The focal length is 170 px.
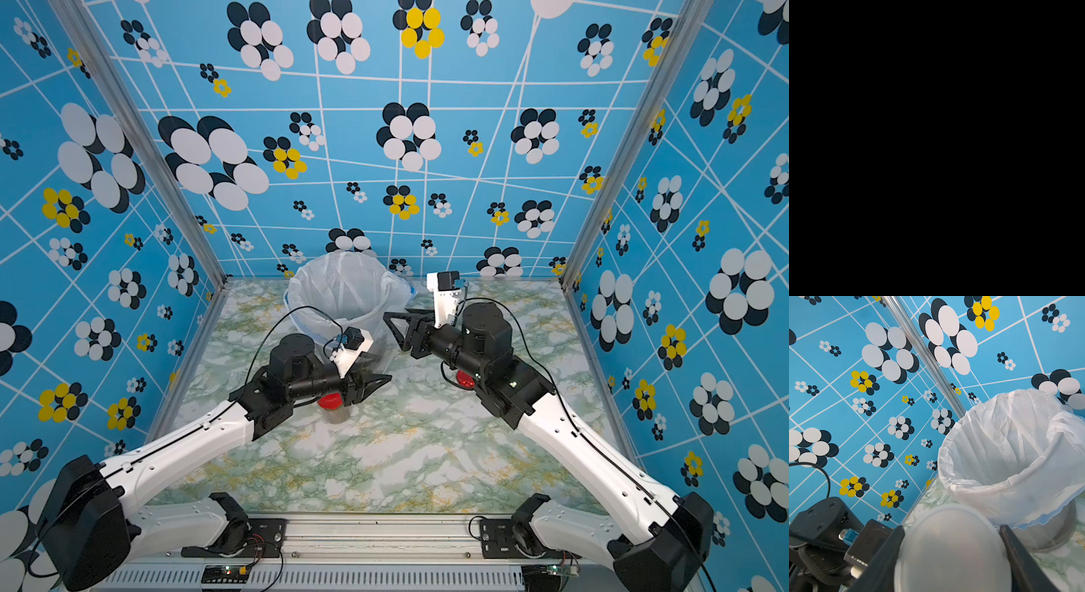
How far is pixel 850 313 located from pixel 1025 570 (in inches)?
30.45

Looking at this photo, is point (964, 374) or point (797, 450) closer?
point (797, 450)

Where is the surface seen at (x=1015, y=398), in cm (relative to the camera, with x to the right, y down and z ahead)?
(16.7, -9.0, 33.9)

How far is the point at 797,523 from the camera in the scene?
201 mm

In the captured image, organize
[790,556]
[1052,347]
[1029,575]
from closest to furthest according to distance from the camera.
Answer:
[1029,575], [790,556], [1052,347]

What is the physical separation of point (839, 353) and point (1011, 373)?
0.592 m

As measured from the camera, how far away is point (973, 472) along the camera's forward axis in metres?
0.407

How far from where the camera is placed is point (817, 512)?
0.206 m

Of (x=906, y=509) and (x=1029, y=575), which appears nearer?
(x=1029, y=575)

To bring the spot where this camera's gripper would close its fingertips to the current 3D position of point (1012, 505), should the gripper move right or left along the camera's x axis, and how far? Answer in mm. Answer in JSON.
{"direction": "right", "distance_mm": 98}

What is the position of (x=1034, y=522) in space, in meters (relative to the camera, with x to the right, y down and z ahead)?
(0.151, 0.113, 0.247)

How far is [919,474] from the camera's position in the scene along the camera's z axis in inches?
31.33

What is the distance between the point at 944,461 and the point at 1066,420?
206mm

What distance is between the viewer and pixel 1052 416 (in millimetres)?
265

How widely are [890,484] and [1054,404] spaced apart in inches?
25.69

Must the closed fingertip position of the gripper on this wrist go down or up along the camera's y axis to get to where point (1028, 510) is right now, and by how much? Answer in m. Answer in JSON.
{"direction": "down", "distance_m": 0.042}

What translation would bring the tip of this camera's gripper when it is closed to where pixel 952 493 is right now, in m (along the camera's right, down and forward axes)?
(0.019, 0.024, 0.168)

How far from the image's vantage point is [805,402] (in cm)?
55.3

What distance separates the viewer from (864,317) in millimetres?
604

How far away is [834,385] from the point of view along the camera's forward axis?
0.585 metres

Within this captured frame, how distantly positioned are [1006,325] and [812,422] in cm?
66.8

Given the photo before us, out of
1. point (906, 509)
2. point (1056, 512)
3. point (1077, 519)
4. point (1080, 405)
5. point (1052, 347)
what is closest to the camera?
point (1056, 512)

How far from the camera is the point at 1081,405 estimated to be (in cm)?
47.4

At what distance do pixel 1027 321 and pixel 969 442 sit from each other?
339 mm

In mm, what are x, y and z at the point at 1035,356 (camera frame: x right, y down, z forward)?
(291, -241, 467)

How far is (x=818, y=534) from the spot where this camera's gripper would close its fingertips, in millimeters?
156

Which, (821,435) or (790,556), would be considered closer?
(790,556)
